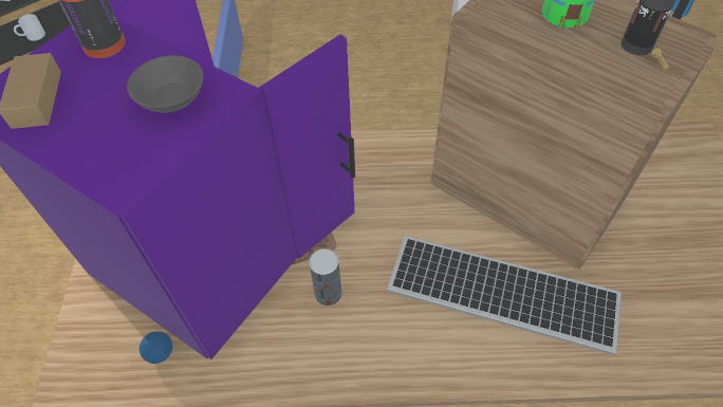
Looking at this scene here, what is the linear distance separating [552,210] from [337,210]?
1.369ft

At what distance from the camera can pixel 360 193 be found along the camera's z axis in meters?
1.304

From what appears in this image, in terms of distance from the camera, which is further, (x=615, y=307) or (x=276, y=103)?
(x=615, y=307)

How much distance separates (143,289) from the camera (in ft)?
3.138

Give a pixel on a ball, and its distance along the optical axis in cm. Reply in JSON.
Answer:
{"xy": [155, 347], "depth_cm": 104.9}

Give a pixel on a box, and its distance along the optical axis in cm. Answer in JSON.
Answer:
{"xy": [30, 91], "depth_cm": 78.3}

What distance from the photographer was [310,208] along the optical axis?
1.117 metres

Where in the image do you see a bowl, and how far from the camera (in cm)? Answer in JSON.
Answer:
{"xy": [165, 84], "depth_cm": 83.3}

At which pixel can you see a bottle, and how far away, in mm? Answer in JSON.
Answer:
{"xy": [652, 10], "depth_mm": 835}

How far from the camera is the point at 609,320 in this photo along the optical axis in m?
1.103

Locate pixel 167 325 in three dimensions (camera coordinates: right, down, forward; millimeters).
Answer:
(-351, 220, 1074)

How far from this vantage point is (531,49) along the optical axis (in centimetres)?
91.1

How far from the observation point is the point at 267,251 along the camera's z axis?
1.081 meters

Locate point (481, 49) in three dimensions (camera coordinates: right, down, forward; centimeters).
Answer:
(19.5, -25.0, 96.0)

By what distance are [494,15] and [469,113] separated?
187mm

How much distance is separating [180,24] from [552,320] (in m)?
0.870

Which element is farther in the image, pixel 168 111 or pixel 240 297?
pixel 240 297

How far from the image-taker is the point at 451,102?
109.1 centimetres

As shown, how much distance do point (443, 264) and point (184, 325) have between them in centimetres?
50.5

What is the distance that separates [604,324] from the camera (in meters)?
1.103

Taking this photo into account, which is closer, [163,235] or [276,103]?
[163,235]
